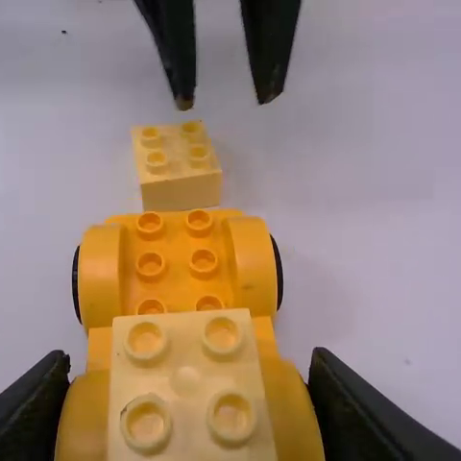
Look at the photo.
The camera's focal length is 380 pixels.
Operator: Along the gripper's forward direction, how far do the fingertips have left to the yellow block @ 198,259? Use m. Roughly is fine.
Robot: 0.03
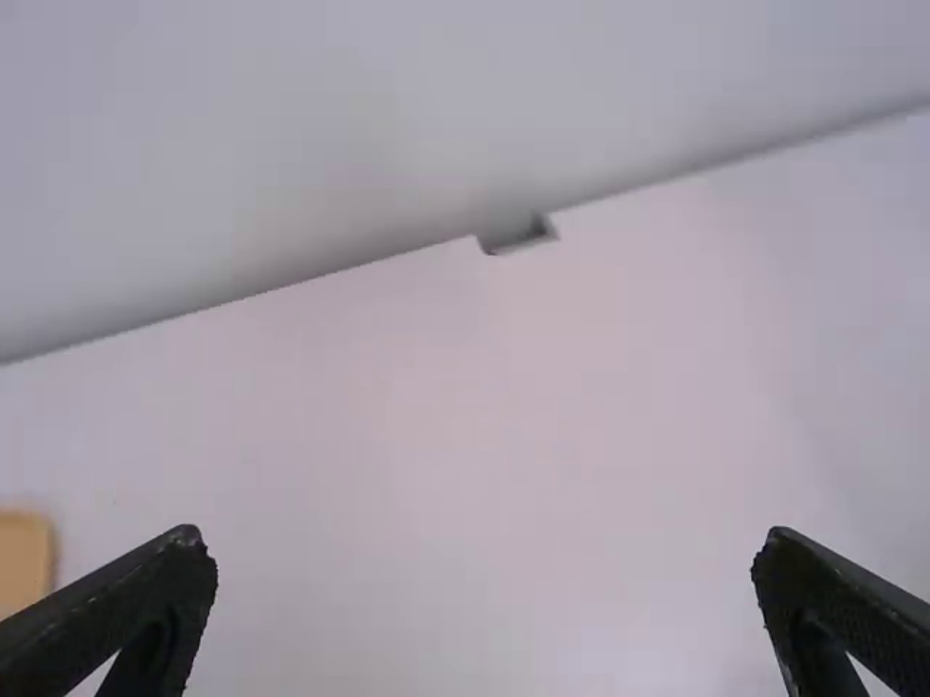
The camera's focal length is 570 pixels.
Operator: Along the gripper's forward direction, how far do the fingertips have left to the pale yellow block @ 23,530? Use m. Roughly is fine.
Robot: 0.19
